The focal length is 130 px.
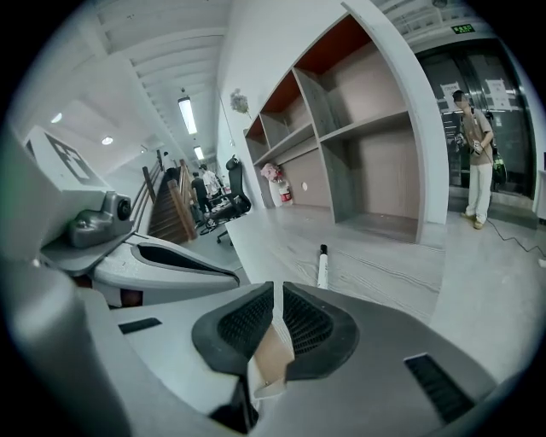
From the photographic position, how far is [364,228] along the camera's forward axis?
0.328m

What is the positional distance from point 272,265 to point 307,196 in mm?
509

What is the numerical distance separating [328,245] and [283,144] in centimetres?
45.8

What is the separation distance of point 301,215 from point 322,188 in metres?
0.166

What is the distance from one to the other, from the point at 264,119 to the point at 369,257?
711 mm

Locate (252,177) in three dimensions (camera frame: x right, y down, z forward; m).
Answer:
(-0.280, -0.507, 1.496)

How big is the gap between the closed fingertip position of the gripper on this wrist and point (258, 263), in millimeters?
232

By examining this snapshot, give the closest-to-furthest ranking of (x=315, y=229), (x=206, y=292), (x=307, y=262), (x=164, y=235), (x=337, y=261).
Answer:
(x=206, y=292) < (x=337, y=261) < (x=307, y=262) < (x=315, y=229) < (x=164, y=235)

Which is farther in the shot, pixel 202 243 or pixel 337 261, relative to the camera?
pixel 202 243

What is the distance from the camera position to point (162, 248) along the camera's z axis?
93mm

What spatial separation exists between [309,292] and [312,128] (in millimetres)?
483

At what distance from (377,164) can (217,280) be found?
485mm

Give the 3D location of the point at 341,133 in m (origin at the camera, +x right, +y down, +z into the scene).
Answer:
(0.172, -0.222, 0.276)

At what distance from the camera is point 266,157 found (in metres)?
0.710

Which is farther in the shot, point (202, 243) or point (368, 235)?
point (202, 243)

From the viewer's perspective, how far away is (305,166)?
0.626 meters

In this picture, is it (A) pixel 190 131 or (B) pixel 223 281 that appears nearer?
(B) pixel 223 281

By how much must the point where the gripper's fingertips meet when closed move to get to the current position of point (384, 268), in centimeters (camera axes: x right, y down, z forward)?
(20.4, 3.6, 7.6)

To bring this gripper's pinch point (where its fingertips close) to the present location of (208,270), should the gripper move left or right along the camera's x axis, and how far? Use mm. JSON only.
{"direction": "left", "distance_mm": 52}

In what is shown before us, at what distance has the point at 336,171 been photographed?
1.260ft

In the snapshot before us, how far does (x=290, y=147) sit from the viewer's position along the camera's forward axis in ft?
1.966

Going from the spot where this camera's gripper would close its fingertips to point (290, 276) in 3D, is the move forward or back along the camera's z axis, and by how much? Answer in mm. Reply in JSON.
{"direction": "forward", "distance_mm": 142}

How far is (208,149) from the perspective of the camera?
11.921ft

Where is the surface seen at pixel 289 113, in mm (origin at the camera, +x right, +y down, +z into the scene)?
(73, -542, 547)

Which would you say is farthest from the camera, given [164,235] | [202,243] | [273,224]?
[164,235]

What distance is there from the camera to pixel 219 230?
2.555m

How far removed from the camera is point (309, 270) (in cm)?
25.2
